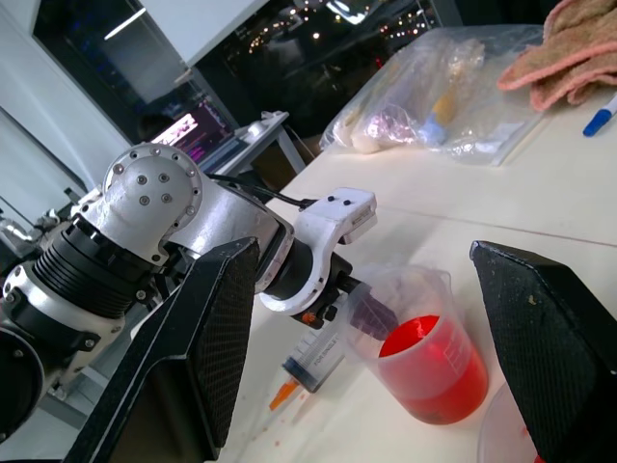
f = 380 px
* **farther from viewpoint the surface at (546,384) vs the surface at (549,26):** the surface at (549,26)
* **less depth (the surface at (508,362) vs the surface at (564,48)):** the surface at (508,362)
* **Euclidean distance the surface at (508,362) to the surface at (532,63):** 51.9cm
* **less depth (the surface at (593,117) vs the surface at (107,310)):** the surface at (107,310)
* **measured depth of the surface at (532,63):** 47.3cm
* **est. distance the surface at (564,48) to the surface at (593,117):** 10.7cm
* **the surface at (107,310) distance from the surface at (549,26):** 59.3cm
